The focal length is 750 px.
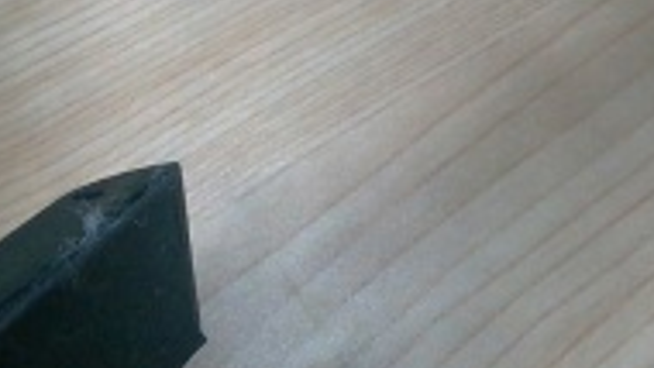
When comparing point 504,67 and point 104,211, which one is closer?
point 104,211

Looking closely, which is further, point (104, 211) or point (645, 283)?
point (645, 283)

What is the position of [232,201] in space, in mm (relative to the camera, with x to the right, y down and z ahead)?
(-16, 3, 137)

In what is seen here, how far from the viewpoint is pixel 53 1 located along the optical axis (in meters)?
0.16

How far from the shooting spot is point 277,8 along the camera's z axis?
15.5 centimetres

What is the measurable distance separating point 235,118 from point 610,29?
0.244ft

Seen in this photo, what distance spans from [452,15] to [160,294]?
0.286ft

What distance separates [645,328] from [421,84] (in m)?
0.06

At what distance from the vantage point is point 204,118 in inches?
5.72

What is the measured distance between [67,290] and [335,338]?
5.8cm

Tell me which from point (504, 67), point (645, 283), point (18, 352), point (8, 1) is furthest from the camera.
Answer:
point (8, 1)

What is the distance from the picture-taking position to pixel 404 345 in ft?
0.39

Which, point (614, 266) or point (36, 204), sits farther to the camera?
point (36, 204)

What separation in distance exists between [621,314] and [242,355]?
0.06m

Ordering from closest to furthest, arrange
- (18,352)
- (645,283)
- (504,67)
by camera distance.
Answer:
(18,352) < (645,283) < (504,67)

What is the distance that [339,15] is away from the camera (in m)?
0.15

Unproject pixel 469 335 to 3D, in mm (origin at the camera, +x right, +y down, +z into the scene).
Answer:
(23, 24, 118)

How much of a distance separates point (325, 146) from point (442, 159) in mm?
22

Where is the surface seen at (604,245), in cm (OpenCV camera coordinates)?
(4.7, 1.1, 12.1)

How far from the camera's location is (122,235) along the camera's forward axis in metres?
0.08

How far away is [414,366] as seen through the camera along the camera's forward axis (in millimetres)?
118

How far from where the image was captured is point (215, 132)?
0.14 metres

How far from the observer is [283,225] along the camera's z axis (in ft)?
0.44
